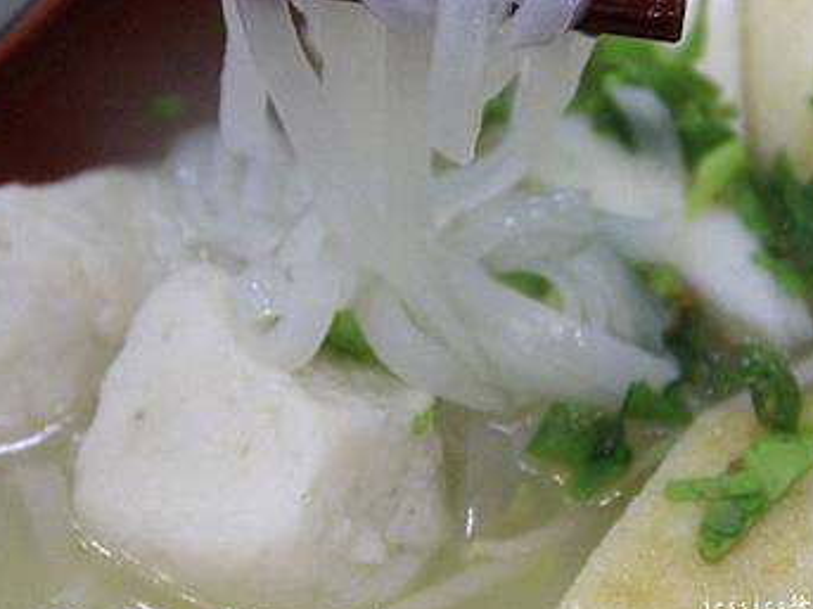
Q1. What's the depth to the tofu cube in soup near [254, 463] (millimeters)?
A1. approx. 256 mm

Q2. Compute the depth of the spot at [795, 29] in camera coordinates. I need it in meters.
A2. approx. 0.301 m

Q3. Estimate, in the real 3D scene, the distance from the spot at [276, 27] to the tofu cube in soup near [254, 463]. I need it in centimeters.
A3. approx. 4.5 cm

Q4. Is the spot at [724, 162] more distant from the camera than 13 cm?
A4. yes

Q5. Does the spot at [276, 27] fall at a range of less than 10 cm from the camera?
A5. no

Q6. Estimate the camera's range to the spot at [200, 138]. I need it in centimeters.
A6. approx. 30.0 cm

